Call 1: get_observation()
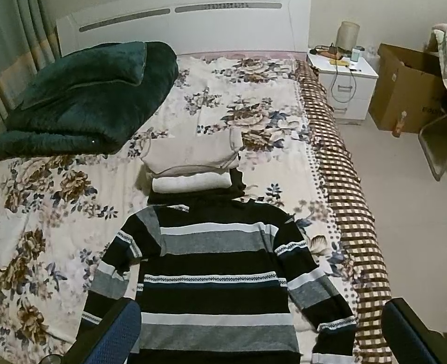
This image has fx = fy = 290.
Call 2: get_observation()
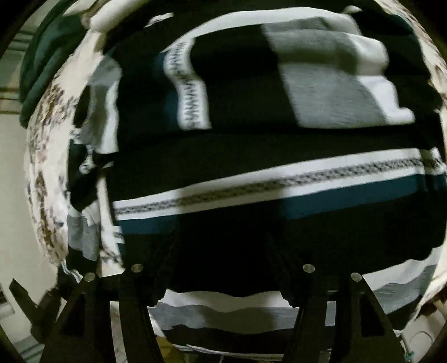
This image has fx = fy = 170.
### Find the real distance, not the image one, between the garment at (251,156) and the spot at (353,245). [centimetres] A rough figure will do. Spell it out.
nine centimetres

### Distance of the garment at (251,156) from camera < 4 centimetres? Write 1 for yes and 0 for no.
0

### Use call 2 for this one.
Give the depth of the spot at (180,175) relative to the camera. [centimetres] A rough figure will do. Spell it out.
eleven centimetres

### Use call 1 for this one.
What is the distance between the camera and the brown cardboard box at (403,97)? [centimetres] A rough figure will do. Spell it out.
one hundred sixty-three centimetres

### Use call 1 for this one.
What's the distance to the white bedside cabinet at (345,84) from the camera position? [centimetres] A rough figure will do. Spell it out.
one hundred sixty-five centimetres

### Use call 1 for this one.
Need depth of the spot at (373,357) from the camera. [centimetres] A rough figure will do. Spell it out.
fifty-five centimetres

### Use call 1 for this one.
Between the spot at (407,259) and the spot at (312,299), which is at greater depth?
the spot at (407,259)

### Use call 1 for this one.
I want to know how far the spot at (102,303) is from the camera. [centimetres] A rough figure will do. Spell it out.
seventy centimetres

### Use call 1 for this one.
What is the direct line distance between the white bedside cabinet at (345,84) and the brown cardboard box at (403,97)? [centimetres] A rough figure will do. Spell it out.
forty-five centimetres

